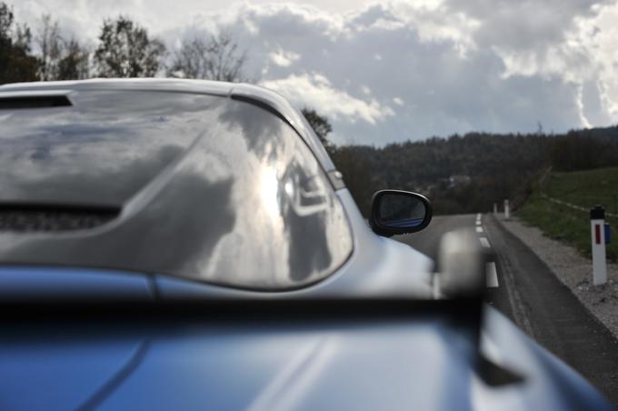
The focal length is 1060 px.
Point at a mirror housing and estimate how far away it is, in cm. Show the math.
Position in the image: (399, 212)
Edge pixels: (371, 214), (431, 211)
Apparent size = sqrt((431 - 371)**2 + (214 - 211)**2) = 60 px
Real size ~ 19.0 cm
Distance from the camera = focal length * real size / apparent size = 1060 * 19.0 / 60 = 335.7 cm
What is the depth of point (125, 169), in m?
2.468
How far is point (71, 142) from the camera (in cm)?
252.4
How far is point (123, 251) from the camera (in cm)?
235.3
